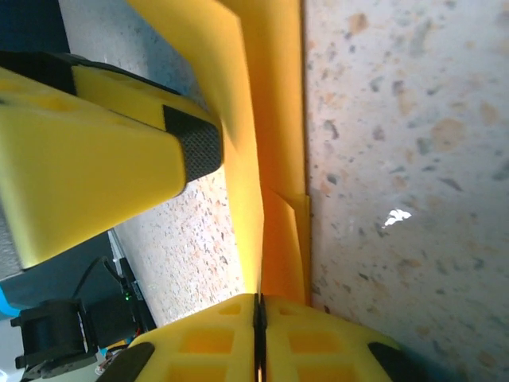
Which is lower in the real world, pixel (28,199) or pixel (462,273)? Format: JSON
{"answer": "pixel (462,273)"}

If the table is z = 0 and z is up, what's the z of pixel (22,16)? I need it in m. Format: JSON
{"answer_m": 0.053}

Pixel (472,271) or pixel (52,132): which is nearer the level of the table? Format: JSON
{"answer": "pixel (472,271)"}

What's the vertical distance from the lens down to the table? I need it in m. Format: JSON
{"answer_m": 0.048}

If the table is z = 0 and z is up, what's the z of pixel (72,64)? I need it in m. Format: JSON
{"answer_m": 0.038}

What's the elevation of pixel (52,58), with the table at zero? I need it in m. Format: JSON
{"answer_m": 0.044}

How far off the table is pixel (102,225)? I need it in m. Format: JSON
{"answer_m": 0.044}

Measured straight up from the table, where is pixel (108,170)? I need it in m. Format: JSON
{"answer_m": 0.040}

